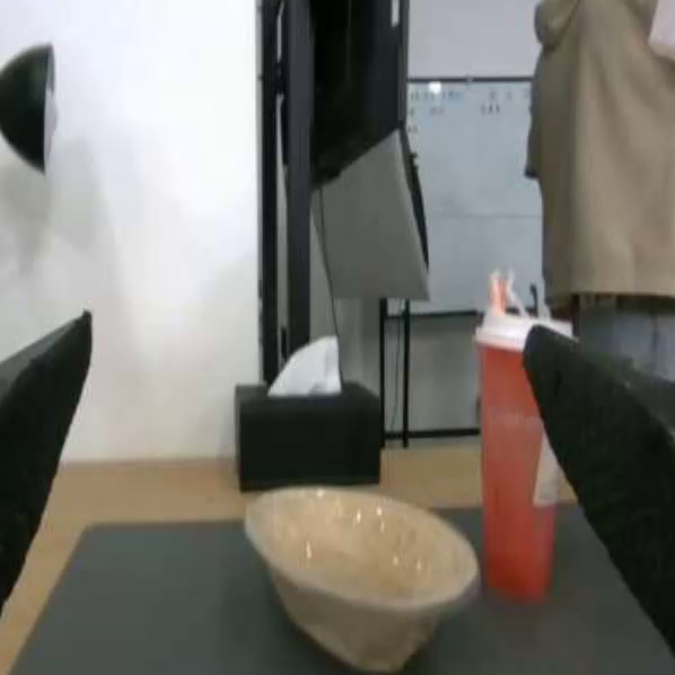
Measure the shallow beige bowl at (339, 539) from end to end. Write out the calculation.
Actual size ≈ 17.5 cm
Opposite edges: (290, 489), (432, 634)
Apparent size = √((432 - 290)² + (634 - 489)²) = 203 px
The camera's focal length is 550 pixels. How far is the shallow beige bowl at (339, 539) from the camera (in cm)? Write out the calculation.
Depth = focal length · actual size / apparent size = 550 · 17.5 / 203 = 47.4 cm
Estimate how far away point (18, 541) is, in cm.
10.2
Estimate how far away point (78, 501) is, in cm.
72.3
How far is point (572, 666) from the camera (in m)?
0.425
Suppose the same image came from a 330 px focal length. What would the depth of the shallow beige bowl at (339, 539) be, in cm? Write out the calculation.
Depth = focal length · actual size / apparent size = 330 · 17.5 / 203 = 28.4 cm
